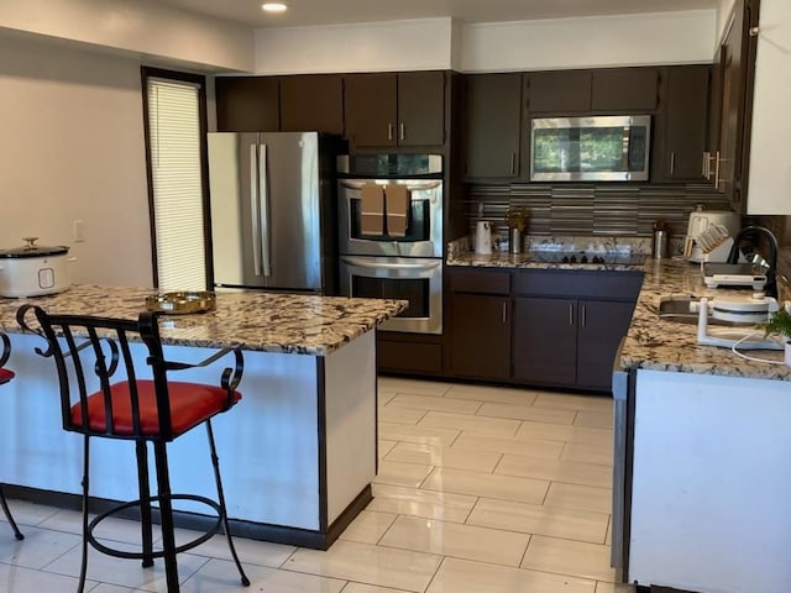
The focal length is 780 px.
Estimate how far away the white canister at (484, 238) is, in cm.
546.1
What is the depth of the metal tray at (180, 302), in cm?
317.6
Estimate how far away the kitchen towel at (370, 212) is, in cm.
515.6
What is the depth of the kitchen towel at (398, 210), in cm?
510.9
